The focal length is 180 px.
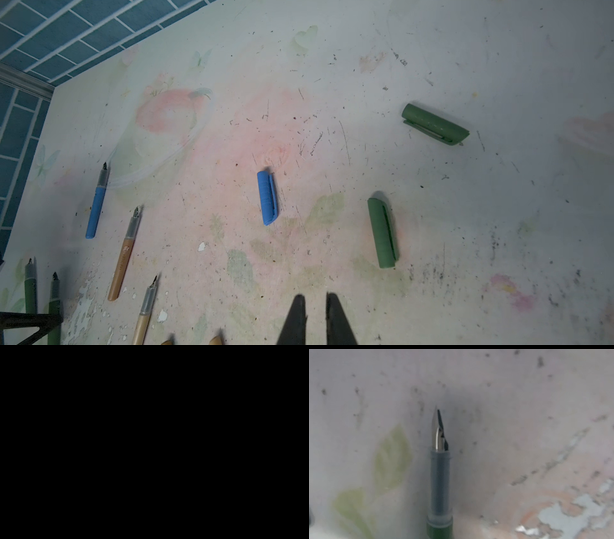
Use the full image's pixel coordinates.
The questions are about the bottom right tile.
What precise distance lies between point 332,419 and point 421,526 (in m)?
0.062

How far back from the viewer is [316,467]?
7.9cm

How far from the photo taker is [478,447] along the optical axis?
8.2 cm

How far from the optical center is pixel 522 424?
81 mm

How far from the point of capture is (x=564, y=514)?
91 mm

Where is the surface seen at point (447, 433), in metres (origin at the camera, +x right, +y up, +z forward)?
(-0.007, 0.004, 0.080)

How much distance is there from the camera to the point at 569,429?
0.083 metres

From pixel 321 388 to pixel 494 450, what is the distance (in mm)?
77

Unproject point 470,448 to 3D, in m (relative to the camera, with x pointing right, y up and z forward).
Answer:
(0.003, -0.002, 0.082)

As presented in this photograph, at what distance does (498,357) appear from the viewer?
0.246 feet

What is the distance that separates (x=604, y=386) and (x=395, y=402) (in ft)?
0.268

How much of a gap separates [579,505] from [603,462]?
2.0 centimetres

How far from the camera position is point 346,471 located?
0.264 feet

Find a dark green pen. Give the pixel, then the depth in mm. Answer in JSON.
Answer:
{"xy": [440, 528], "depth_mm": 78}

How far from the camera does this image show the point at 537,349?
0.247 ft
